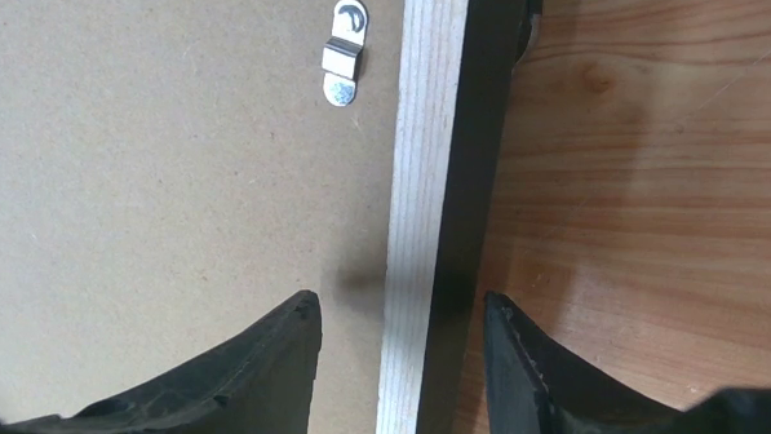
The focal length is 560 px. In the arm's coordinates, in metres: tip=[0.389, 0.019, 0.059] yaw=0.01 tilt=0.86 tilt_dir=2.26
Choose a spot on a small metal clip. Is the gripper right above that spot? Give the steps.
Small metal clip: at (344, 44)
Going straight down, the gripper lands at: (394, 305)
Gap right in the image: about -0.003 m
Gap up in the image: about 0.066 m
Image right, in the arm's axes = (cos(yaw), sin(yaw)) = (cos(0.01), sin(0.01)) = (1.000, 0.010)
Image up, in the arm's axes = (-sin(yaw), cos(yaw)) = (-0.010, 1.000)
Move = gap right * image right + gap up * image up = -0.003 * (1.000, 0.010) + 0.066 * (-0.010, 1.000) = (-0.004, 0.066) m
New position = tip + move = (0.389, 0.019) + (-0.004, 0.066) = (0.385, 0.085) m
Distance to move = sqrt((-0.004)^2 + 0.066^2) = 0.066 m
Lined up (within 0.02 m)? 0.066 >= 0.02, so no
